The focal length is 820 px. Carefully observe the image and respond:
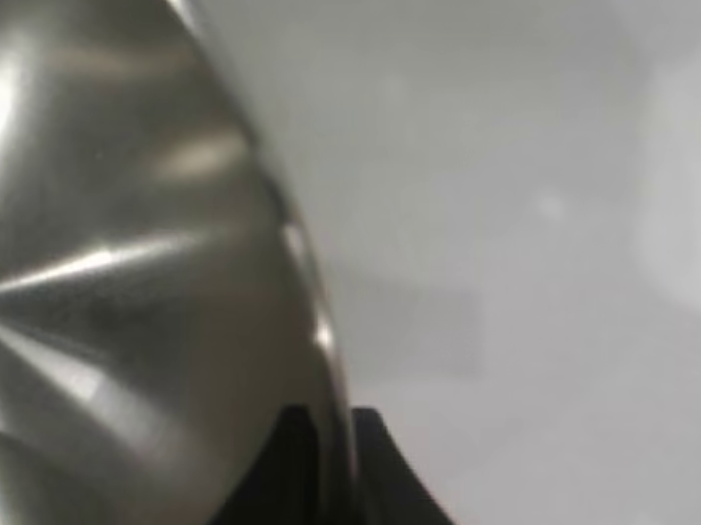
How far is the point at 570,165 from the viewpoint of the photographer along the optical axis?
8.04 inches

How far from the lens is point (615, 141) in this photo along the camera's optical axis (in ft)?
0.661

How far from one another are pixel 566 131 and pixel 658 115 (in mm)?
21

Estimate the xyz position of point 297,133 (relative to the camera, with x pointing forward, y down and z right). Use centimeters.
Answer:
(21.4, -3.4, -1.4)

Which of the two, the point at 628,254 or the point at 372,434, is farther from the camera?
the point at 628,254

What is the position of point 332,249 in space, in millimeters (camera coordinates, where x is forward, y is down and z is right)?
(217, -3, -5)

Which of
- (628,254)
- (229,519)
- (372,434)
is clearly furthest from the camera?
(628,254)

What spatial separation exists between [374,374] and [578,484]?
2.36 inches

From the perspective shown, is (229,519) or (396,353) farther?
(396,353)

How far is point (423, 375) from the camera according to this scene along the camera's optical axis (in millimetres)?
219

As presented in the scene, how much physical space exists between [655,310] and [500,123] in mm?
60

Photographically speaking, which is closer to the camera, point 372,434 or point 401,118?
point 372,434

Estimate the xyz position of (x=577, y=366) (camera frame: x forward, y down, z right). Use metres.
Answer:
(0.212, 0.027, 0.058)

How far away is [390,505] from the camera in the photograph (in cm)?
9.3

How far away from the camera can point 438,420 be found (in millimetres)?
221

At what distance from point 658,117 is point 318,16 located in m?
0.087

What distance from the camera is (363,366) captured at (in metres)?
0.221

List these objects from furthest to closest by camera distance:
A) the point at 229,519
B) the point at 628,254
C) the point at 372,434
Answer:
1. the point at 628,254
2. the point at 372,434
3. the point at 229,519

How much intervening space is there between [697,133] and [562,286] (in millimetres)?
48

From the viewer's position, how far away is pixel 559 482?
8.57 inches

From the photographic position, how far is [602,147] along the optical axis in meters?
0.202

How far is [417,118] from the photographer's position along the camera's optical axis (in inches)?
8.23

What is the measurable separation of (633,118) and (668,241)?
3.1 cm
